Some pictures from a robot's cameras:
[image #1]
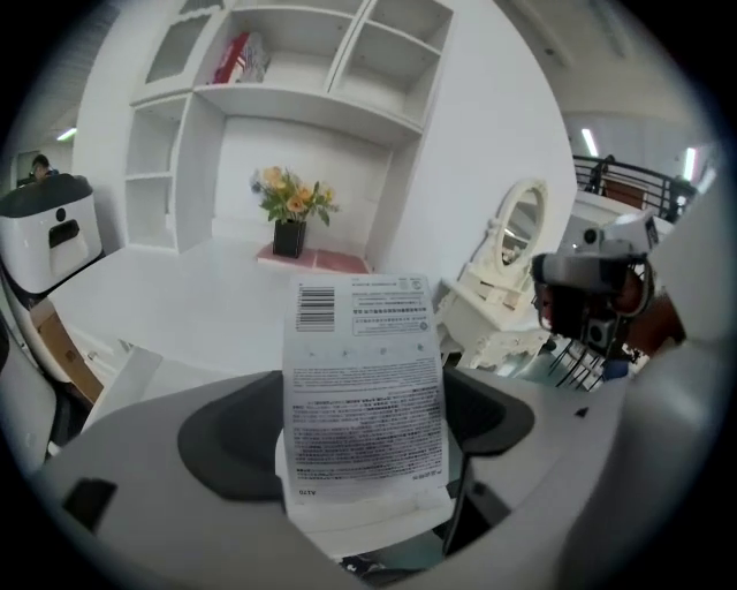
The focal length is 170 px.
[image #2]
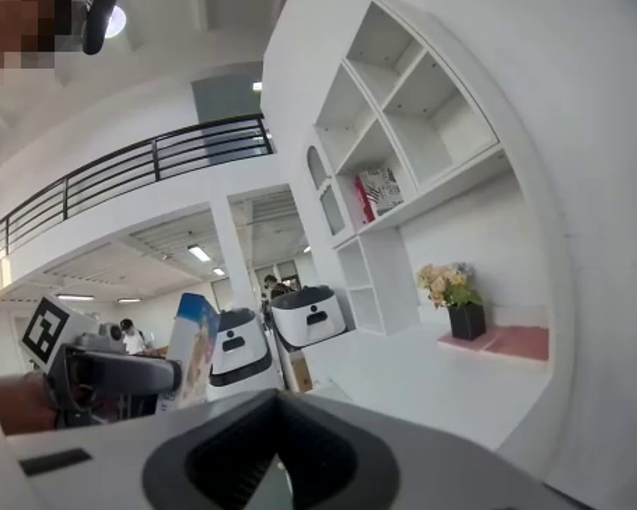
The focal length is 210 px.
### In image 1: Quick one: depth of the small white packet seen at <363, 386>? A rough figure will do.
~86 mm

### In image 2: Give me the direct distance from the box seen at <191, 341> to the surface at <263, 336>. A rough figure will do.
~1548 mm

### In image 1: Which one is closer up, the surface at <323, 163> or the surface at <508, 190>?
The surface at <323, 163>

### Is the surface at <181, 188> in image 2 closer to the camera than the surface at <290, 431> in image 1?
No

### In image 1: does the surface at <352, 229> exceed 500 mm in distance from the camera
Yes

